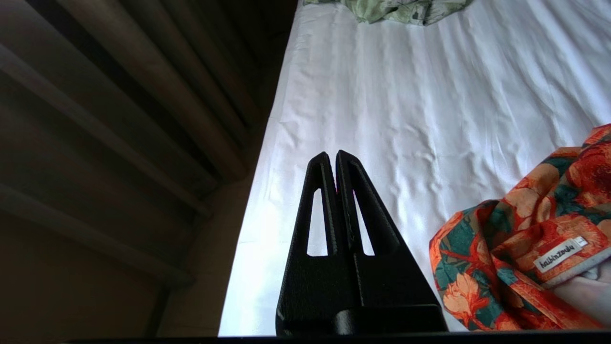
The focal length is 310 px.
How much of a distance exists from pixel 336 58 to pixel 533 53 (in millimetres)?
404

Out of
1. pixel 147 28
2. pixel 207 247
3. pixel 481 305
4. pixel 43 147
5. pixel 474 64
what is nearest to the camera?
pixel 481 305

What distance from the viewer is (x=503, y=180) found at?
462 millimetres

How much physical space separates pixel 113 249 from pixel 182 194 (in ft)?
1.100

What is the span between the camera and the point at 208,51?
1.263 m

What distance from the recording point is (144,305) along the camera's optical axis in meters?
1.061

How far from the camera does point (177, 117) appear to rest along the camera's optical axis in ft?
3.679

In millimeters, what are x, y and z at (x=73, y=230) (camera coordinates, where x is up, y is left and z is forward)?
(-144, 611, 813)

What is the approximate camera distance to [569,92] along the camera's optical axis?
0.504m

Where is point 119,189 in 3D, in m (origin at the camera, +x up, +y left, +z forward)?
(-0.044, 0.582, 0.968)

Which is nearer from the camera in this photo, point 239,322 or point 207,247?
point 239,322

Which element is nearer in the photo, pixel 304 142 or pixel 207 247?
pixel 304 142

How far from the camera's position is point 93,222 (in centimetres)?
89.4

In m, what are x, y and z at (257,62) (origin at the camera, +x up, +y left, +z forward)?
(0.655, 0.273, 1.789)

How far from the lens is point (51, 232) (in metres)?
0.811

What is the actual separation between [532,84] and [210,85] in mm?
1100

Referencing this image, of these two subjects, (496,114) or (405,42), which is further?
(405,42)

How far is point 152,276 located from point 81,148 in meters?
0.516

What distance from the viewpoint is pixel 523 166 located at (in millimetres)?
462

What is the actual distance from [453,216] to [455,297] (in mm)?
115

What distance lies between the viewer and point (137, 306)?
103.2 centimetres

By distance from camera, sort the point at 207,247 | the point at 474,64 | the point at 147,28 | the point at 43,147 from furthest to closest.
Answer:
the point at 207,247 → the point at 147,28 → the point at 43,147 → the point at 474,64

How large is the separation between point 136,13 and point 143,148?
1.374ft
